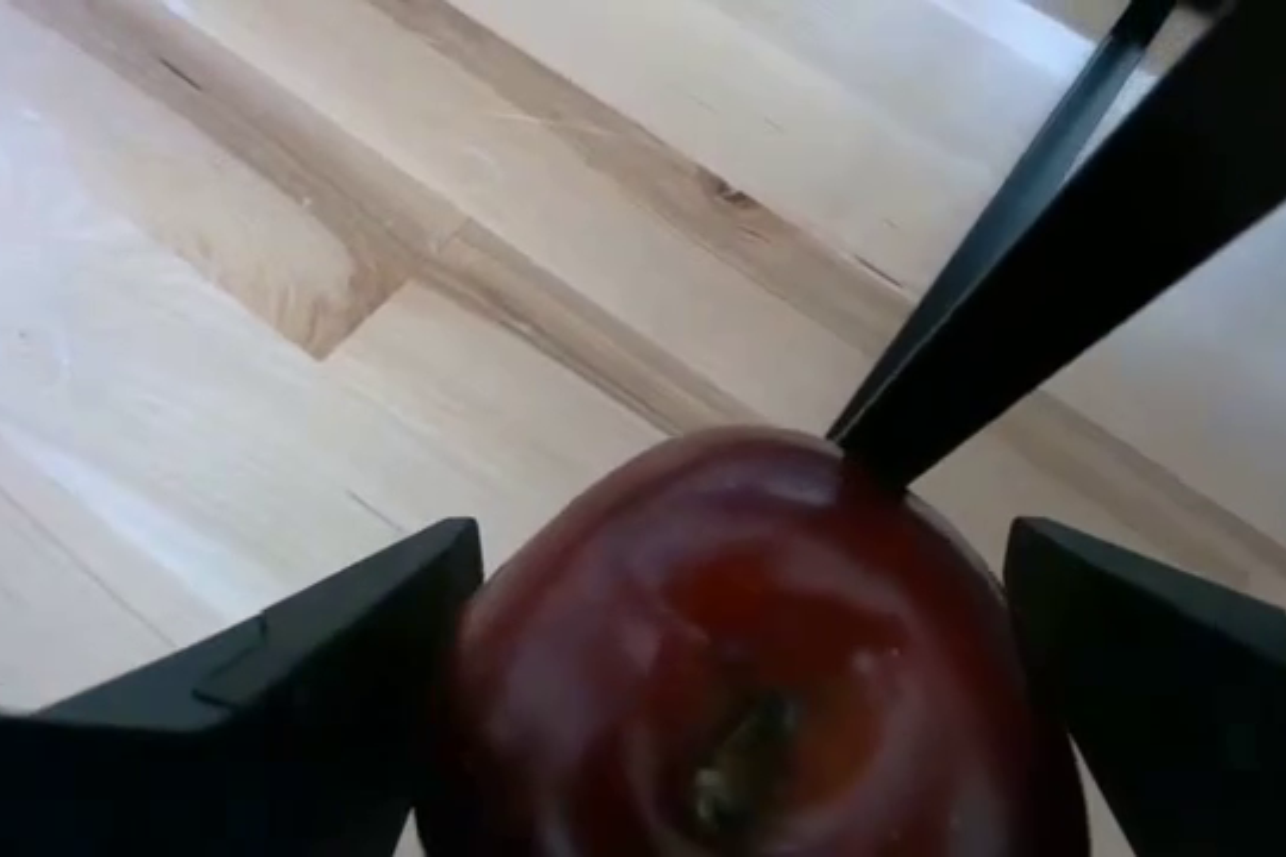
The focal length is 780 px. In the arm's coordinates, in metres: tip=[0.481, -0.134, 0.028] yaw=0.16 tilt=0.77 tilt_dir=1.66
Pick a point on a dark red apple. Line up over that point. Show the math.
Dark red apple: pixel (739, 689)
Where the gripper would land: (756, 552)
Error right in the image ≈ -0.007 m
Error up in the image ≈ -0.020 m
Image right, in the arm's axes = (cos(yaw), sin(yaw)) = (cos(0.16), sin(0.16)) = (0.987, 0.159)
Image up, in the arm's axes = (-sin(yaw), cos(yaw)) = (-0.159, 0.987)
Move = error right · image right + error up · image up = -0.007 · (0.987, 0.159) + (-0.020) · (-0.159, 0.987) = (-0.004, -0.021) m
New position = tip + move = (0.481, -0.134) + (-0.004, -0.021) = (0.477, -0.155) m
Length of the move = √((-0.004)² + (-0.021)²) = 0.021 m
Lined up before moving (within 0.02 m)? 0.021 ≥ 0.02, so no
